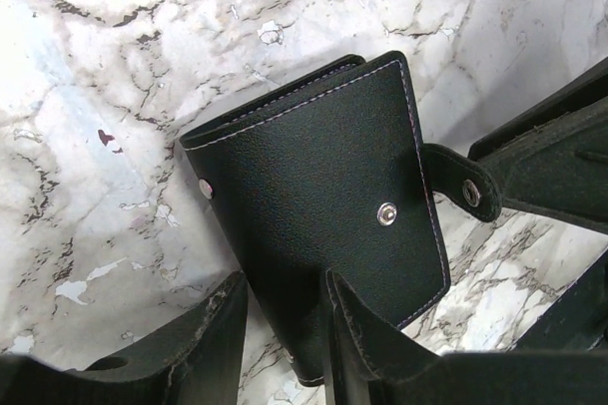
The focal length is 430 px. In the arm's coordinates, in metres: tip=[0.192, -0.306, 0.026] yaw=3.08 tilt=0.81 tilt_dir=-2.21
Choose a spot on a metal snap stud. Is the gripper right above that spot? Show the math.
Metal snap stud: at (385, 215)
Going straight down, the gripper lands at: (285, 281)
Offset right in the image ≈ 0.038 m
Offset up in the image ≈ 0.020 m
Image right, in the arm's axes = (cos(yaw), sin(yaw)) = (cos(3.08), sin(3.08)) = (-0.998, 0.062)
Image up, in the arm's axes = (-sin(yaw), cos(yaw)) = (-0.062, -0.998)
Move = offset right × image right + offset up × image up = 0.038 × (-0.998, 0.062) + 0.020 × (-0.062, -0.998) = (-0.039, -0.018) m
New position = tip + move = (0.192, -0.306) + (-0.039, -0.018) = (0.153, -0.324) m
Distance to move = √((-0.039)² + (-0.018)²) = 0.043 m
Lined up (within 0.02 m)? 0.043 ≥ 0.02, so no
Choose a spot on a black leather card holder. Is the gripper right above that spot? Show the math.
Black leather card holder: at (306, 161)
Going straight down, the gripper lands at: (285, 281)
Offset right in the image ≈ 0.005 m
Offset up in the image ≈ 0.040 m
Image right, in the arm's axes = (cos(yaw), sin(yaw)) = (cos(3.08), sin(3.08)) = (-0.998, 0.062)
Image up, in the arm's axes = (-sin(yaw), cos(yaw)) = (-0.062, -0.998)
Move = offset right × image right + offset up × image up = 0.005 × (-0.998, 0.062) + 0.040 × (-0.062, -0.998) = (-0.007, -0.040) m
New position = tip + move = (0.192, -0.306) + (-0.007, -0.040) = (0.185, -0.346) m
Distance to move = √((-0.007)² + (-0.040)²) = 0.041 m
Lined up (within 0.02 m)? 0.041 ≥ 0.02, so no
